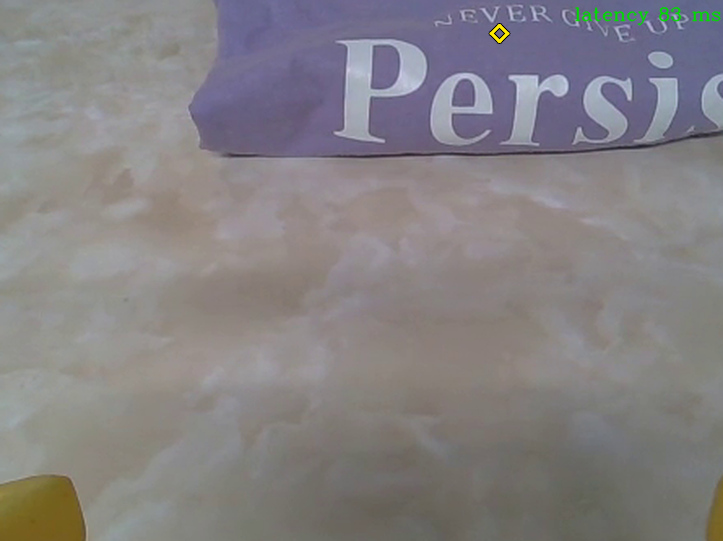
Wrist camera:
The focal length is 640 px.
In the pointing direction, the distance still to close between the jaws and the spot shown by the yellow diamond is 208 mm.
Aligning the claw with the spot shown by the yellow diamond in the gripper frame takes 44 mm right and 45 mm up.
